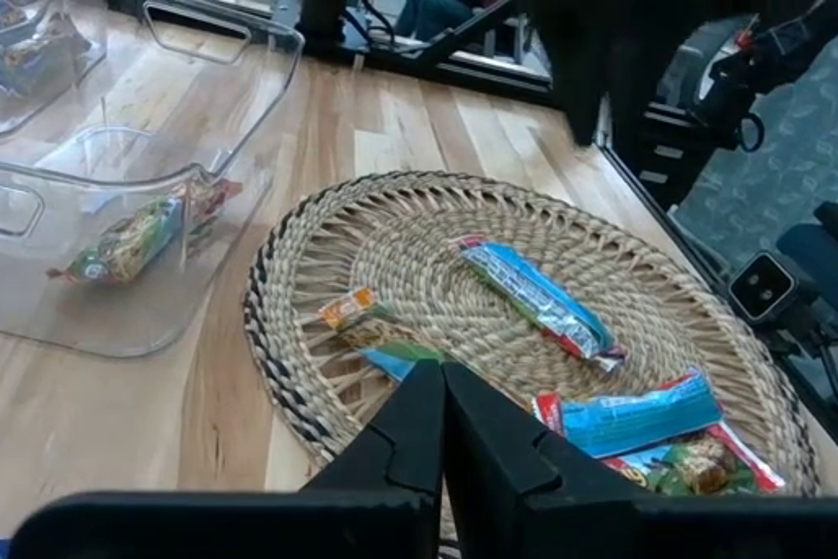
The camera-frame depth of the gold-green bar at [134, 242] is 0.288 m.
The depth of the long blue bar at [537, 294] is 0.349 m.
